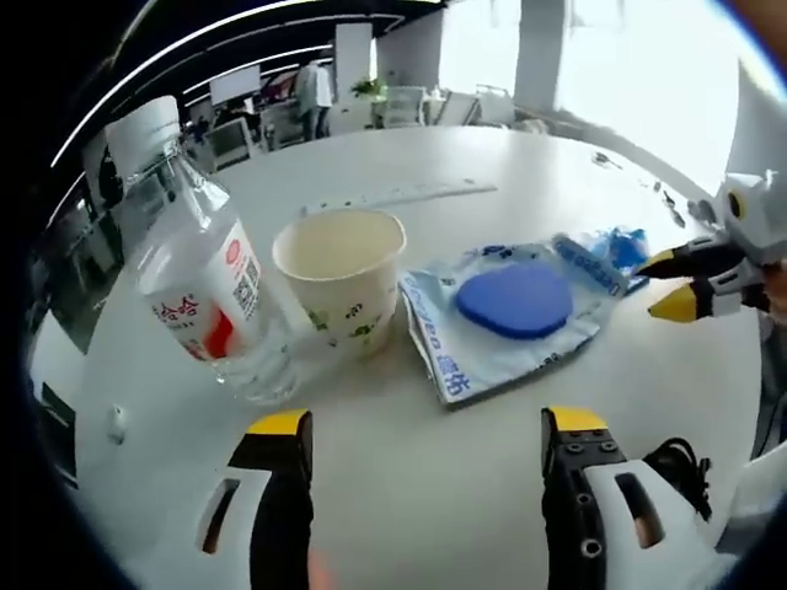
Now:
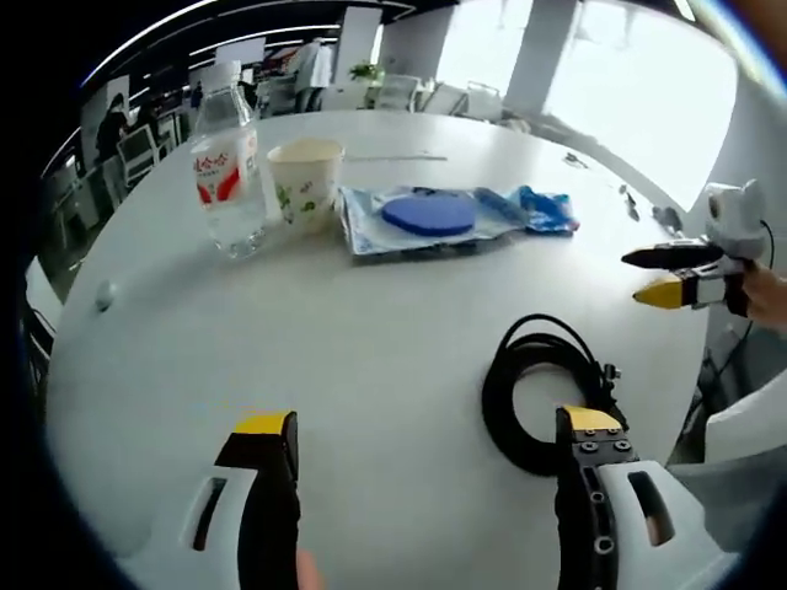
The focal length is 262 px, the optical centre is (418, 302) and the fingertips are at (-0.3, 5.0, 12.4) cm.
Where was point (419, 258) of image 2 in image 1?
[528, 381]
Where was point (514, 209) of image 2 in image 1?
[608, 270]
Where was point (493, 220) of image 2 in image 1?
[590, 292]
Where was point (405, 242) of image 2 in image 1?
[505, 361]
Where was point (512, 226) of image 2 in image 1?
[613, 298]
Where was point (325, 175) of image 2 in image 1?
[380, 285]
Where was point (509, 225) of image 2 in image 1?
[610, 297]
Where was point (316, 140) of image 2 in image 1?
[352, 216]
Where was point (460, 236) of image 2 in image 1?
[565, 332]
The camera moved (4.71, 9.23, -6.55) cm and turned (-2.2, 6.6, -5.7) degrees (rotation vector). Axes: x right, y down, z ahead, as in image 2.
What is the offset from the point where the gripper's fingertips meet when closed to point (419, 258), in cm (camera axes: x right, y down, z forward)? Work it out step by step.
Same point in image 1: (528, 381)
Lens distortion: small
Corrected for the turn = (528, 381) rotated by (2.2, -6.6, 5.7) degrees = (486, 376)
Disparity in y = 376 - 258 = 118 px
Pixels from centre = 376 - 302 = 74 px
Depth = (focal length · move down - pixels from centre · move ahead) / disparity = (262 · 9.23 - 74 · (-6.55)) / 118 = (2418.26 - (-484.7)) / 118 = 2902.96 / 118 = 24.6 cm
Right of the camera = (x - centre x) · depth / focal length = (419 - 418) · 24.6 / 262 = 0.1 cm
Down from the camera = (y - centre y) · depth / focal length = (258 - 302) · 24.6 / 262 = -4.1 cm
Offset = (right, down, depth) - fingertips = (0.1, -4.1, 24.6) - (-0.3, 5.0, 12.4) = (0.4, -9.1, 12.2) cm
Between the fingers? no
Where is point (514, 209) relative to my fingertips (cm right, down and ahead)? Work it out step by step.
Same point in image 1: (608, 270)
Lens distortion: too large to triangulate
Estimated depth ≈ 28.9 cm
Right of the camera ≈ 11.7 cm
Down from the camera ≈ -11.4 cm
Offset = (right, down, depth) - fingertips = (11.7, -11.4, 28.9) - (-0.3, 5.0, 12.4) = (12.0, -16.4, 16.5) cm
Between the fingers? no
